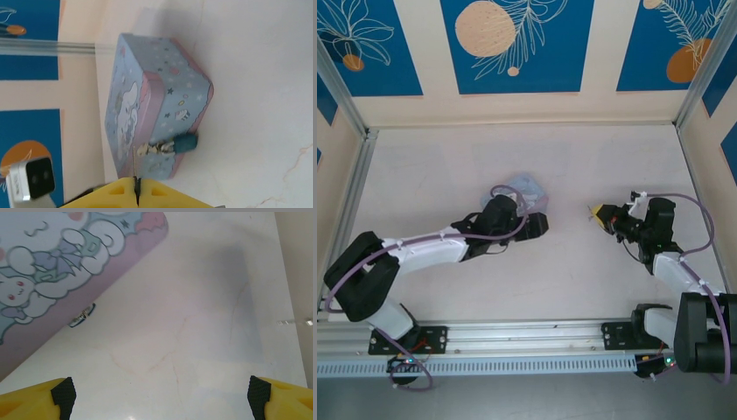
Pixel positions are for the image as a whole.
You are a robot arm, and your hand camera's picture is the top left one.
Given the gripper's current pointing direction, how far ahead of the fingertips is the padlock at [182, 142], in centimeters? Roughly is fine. 16 centimeters
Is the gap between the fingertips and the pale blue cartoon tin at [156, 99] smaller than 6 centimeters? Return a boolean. False
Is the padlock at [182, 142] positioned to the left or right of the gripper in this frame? Right
